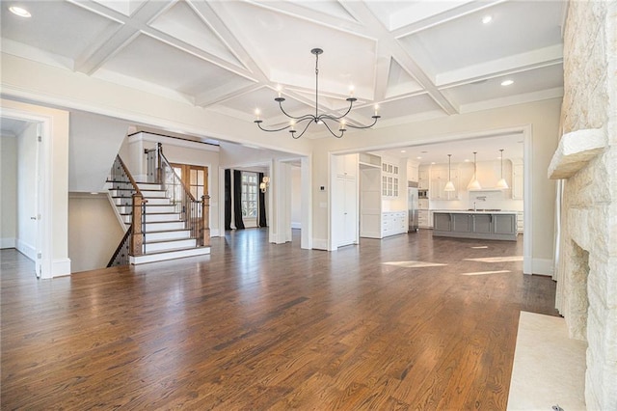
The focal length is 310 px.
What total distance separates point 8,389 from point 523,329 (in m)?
3.90

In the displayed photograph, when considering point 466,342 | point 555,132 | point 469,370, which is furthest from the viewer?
point 555,132

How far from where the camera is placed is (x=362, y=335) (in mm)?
2658

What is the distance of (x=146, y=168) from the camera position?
895 centimetres

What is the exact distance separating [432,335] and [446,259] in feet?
13.1

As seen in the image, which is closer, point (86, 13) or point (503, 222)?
point (86, 13)

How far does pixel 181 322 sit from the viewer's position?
2.94m

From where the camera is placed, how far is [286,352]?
2350 mm

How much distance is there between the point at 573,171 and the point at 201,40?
358cm

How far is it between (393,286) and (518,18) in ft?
10.8

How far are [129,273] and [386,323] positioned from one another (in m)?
4.16

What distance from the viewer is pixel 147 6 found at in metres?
2.58

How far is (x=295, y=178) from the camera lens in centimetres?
1459

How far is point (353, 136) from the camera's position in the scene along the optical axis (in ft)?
22.6

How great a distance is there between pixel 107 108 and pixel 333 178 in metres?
4.81

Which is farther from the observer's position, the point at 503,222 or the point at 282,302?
the point at 503,222

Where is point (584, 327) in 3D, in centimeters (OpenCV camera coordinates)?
(220, 97, 243)

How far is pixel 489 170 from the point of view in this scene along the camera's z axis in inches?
465

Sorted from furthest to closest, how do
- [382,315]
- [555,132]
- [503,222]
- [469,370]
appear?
[503,222] > [555,132] > [382,315] > [469,370]

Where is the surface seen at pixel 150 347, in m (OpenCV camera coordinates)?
(-1.25, 1.13, 2.42)

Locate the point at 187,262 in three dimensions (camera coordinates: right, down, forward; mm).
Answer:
(-2283, 1082, 5766)

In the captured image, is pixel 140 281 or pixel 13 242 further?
pixel 13 242

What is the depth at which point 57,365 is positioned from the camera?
217 centimetres
